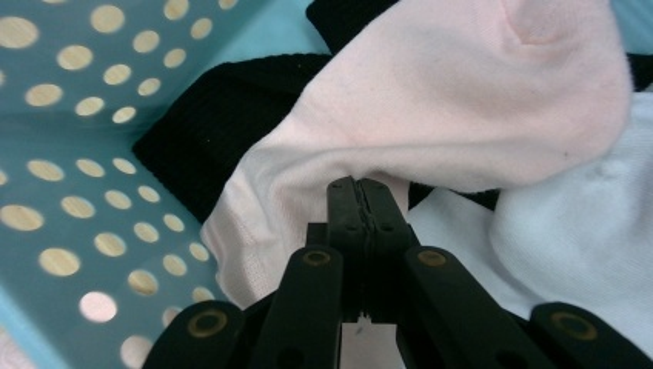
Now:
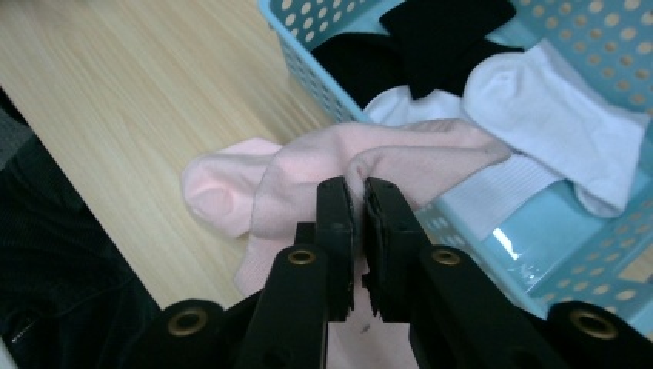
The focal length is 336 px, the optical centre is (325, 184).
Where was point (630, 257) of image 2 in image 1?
out of view
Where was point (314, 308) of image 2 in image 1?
on the gripper
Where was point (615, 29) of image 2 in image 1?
out of view
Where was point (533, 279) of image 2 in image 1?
out of view
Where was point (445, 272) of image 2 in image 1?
on the gripper
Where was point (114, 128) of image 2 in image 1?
out of view
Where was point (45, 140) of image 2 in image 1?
out of view
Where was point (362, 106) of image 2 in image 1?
hidden
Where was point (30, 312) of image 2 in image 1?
out of view
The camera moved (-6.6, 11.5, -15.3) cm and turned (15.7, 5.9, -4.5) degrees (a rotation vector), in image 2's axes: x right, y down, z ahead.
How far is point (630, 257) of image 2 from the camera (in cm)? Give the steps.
Match in image 1: out of view, so can't triangulate
Estimated depth ≈ 21.0 cm
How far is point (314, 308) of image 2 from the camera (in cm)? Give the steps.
Match in image 1: it moves with the camera, so can't triangulate
Estimated depth ≈ 5.7 cm
